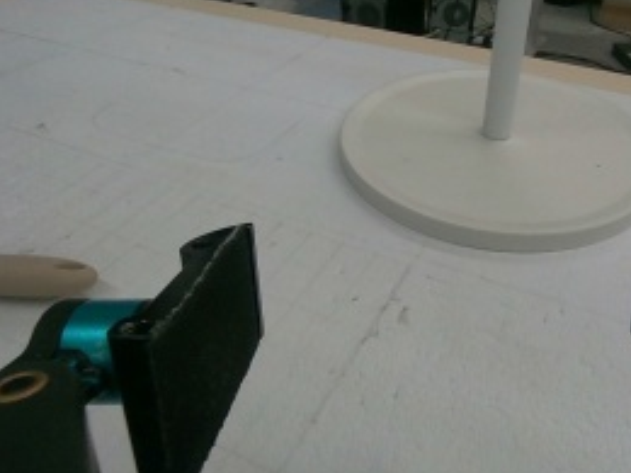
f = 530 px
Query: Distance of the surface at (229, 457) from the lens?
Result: 0.199m
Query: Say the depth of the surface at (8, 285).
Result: 0.264m
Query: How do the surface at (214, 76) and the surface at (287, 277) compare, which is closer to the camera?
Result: the surface at (287, 277)
